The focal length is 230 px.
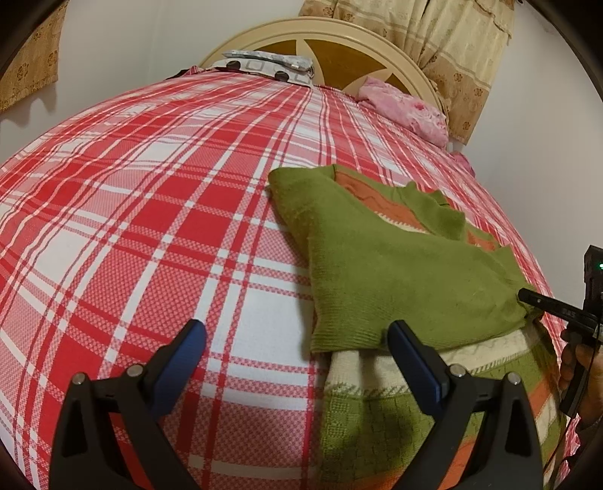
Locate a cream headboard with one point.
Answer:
(339, 42)

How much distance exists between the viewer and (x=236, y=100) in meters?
0.422

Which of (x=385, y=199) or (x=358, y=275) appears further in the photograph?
(x=385, y=199)

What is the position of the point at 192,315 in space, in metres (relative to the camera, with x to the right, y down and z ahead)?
(-0.055, 0.032, 0.112)

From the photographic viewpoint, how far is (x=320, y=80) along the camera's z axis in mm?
1220

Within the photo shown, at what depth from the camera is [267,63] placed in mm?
929

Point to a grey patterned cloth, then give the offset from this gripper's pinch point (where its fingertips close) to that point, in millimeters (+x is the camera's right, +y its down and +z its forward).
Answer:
(264, 64), offset (-170, -1091, 795)

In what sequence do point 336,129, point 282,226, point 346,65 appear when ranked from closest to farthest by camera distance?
point 282,226 < point 336,129 < point 346,65

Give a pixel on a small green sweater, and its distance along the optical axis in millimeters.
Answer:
(396,271), 133 millimeters

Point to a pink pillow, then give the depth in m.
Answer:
(403,109), 0.965 m

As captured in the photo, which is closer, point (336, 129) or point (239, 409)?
point (239, 409)

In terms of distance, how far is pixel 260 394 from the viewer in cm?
9.6

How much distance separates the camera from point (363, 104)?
0.998 meters

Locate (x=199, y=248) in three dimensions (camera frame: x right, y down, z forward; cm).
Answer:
(-6.3, -0.6, 14.1)

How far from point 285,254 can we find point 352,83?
1.622m

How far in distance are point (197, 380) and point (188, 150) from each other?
0.753 ft

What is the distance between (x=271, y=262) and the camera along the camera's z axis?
151 mm

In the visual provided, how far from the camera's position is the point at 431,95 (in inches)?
44.18

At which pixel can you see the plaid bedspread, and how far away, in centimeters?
[151, 226], 13.9 centimeters

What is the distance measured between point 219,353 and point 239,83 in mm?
904

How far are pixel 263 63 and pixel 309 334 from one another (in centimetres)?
138.0

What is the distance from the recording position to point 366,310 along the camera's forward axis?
0.111 metres
